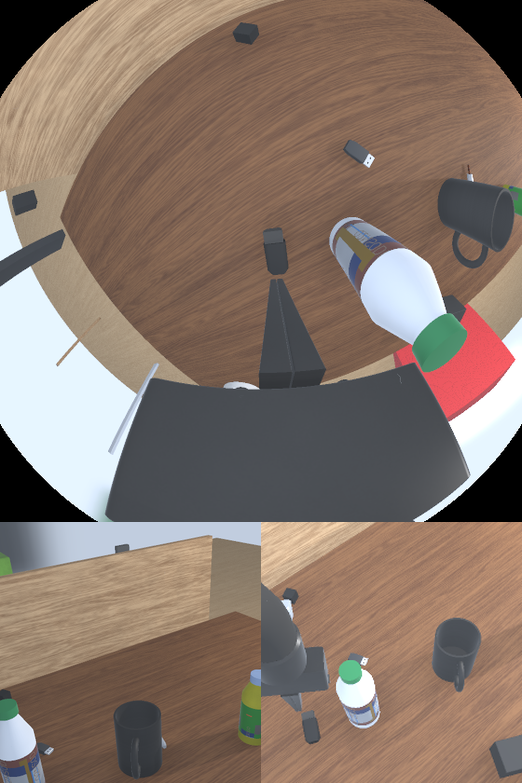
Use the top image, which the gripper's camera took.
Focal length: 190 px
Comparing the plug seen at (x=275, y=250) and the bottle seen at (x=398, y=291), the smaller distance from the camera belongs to the bottle.
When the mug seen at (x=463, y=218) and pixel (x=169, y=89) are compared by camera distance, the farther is pixel (x=169, y=89).
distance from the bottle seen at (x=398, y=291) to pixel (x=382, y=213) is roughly 14.5 cm
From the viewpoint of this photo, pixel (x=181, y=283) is 25.9 cm away.
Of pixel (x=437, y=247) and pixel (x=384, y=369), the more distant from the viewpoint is pixel (x=384, y=369).
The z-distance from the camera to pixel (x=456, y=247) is 15.9 cm.
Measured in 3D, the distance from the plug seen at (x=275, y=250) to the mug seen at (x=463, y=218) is 23.5 cm.
